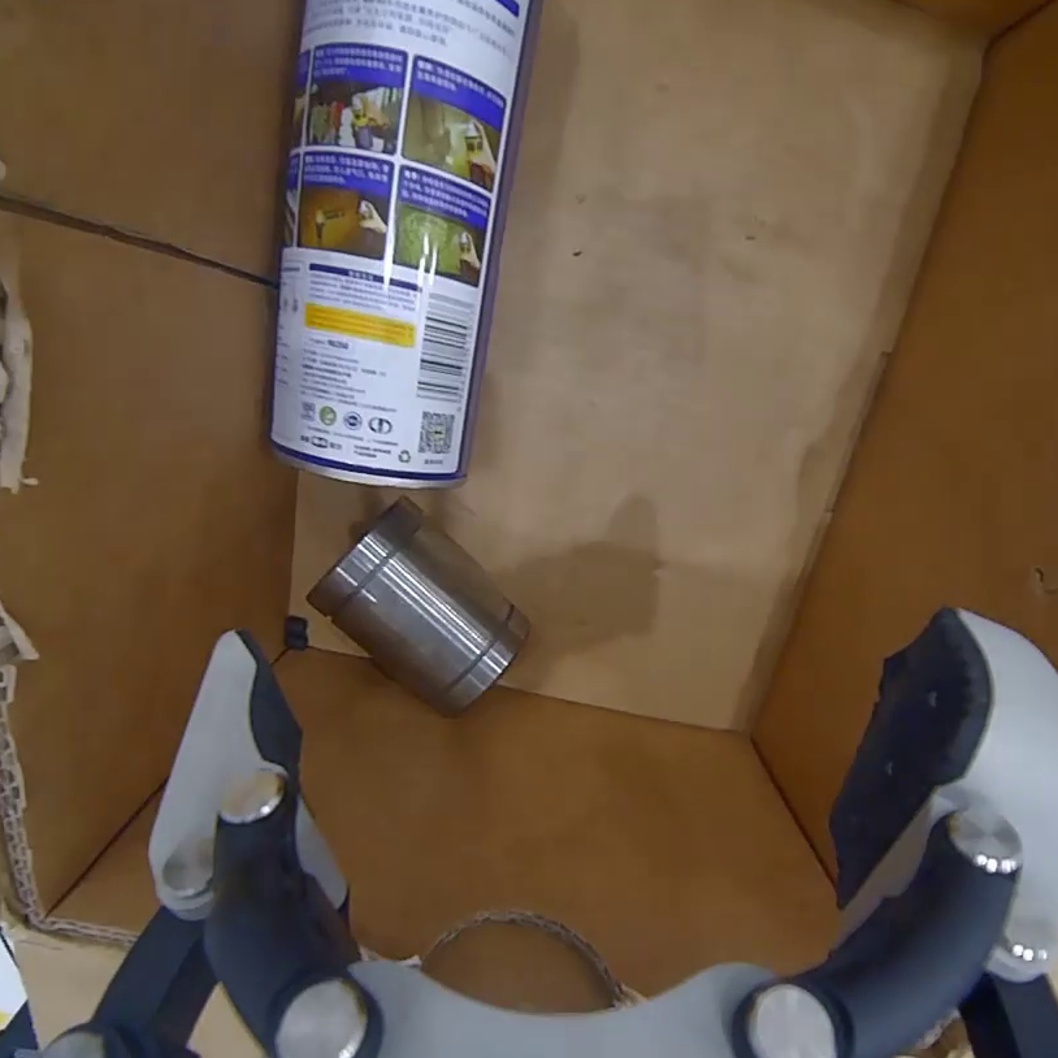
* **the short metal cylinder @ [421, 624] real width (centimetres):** 7
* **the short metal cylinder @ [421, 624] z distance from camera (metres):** 0.22
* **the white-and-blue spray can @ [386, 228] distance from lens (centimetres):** 16
